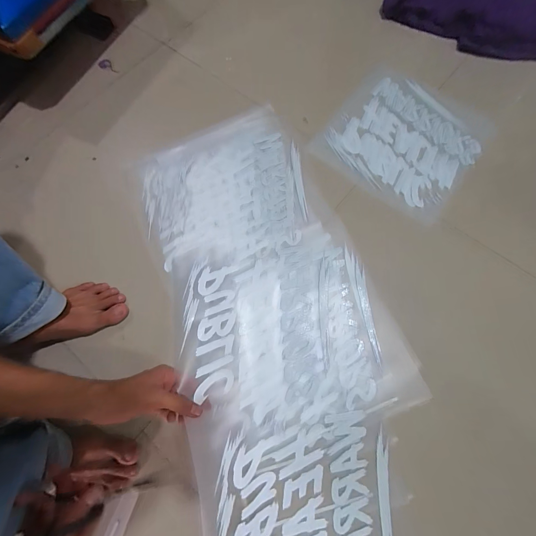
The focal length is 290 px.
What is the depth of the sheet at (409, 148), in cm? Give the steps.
Endpoints: (344, 102), (461, 182)
Physical size ≈ 28.6 cm
Size in the image = √((461 - 344)² + (182 - 102)²) = 142 px
Distance = focal length · physical size / size in the image = 290 · 28.6 / 142 = 58.4 cm
